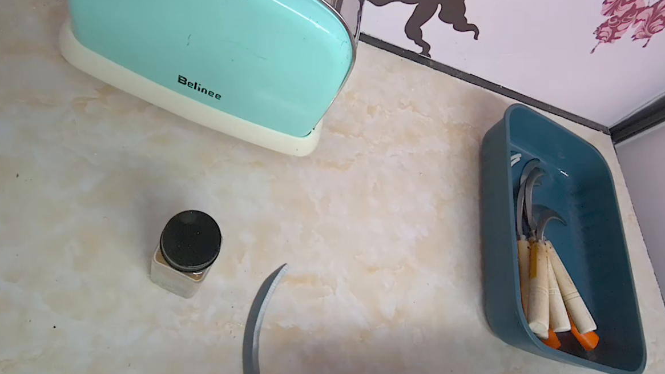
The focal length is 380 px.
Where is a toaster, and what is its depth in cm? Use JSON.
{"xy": [198, 25], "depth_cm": 31.1}
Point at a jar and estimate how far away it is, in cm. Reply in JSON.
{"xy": [190, 239], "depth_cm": 28.0}
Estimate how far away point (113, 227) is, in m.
0.354
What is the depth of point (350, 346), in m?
0.414
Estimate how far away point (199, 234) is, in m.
0.284
